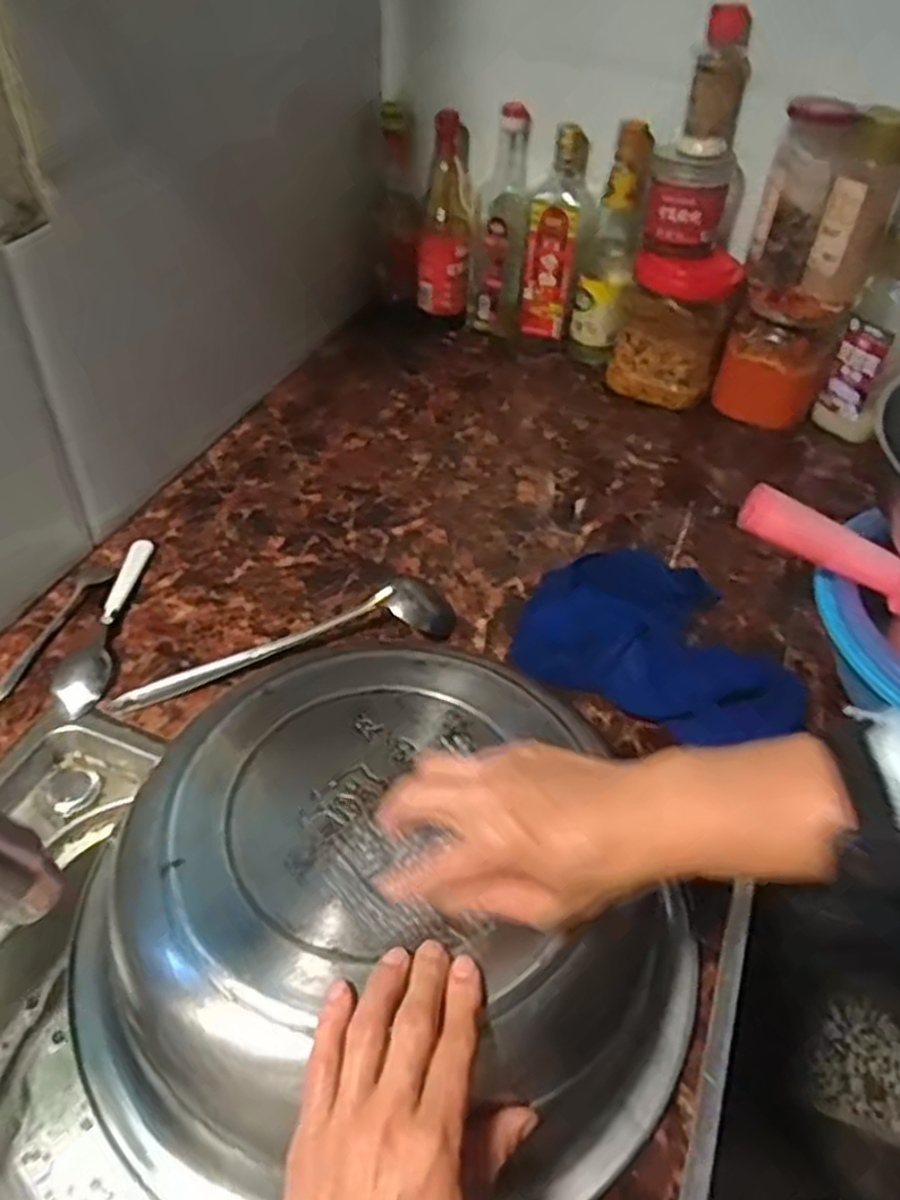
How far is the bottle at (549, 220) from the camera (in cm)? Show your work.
Edge pixels: (577, 124), (532, 339)
Real span parallel to the image plane ≈ 25.3 cm
Span in the image = sqrt((577 - 532)^2 + (339 - 124)^2) = 220 px
Focal length ≈ 840 px
Distance from the camera = focal length * real span / span in the image = 840 * 25.3 / 220 = 96.6 cm
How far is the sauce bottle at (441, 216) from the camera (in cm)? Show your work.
Edge pixels: (454, 110), (436, 317)
Real span parallel to the image plane ≈ 24.4 cm
Span in the image = sqrt((454 - 436)^2 + (317 - 110)^2) = 208 px
Distance from the camera = focal length * real span / span in the image = 840 * 24.4 / 208 = 98.5 cm
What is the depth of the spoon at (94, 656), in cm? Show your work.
Edge pixels: (154, 550), (59, 710)
Real span parallel to the image plane ≈ 15.1 cm
Span in the image = sqrt((154 - 59)^2 + (710 - 550)^2) = 186 px
Distance from the camera = focal length * real span / span in the image = 840 * 15.1 / 186 = 68.2 cm
